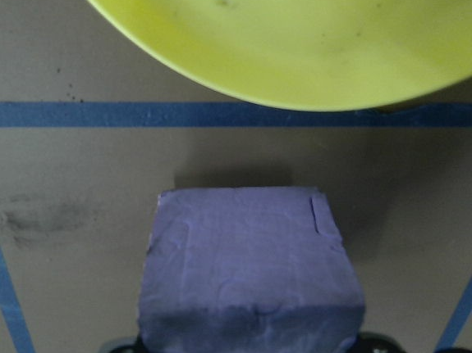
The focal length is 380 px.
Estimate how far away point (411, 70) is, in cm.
12.3
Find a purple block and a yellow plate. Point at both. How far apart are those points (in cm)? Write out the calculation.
Purple block: pixel (250, 278), depth: about 11.7 cm
Yellow plate: pixel (290, 40), depth: about 12.7 cm
Gap in the image plane: about 7.8 cm
Depth gap = 12.7 - 11.7 = 1.0 cm
Straight-line distance = sqrt(gap in the image plane^2 + depth gap^2) = sqrt(7.8^2 + 1.0^2) = 7.9 cm
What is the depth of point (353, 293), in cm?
11.3
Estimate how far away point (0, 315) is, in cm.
19.6
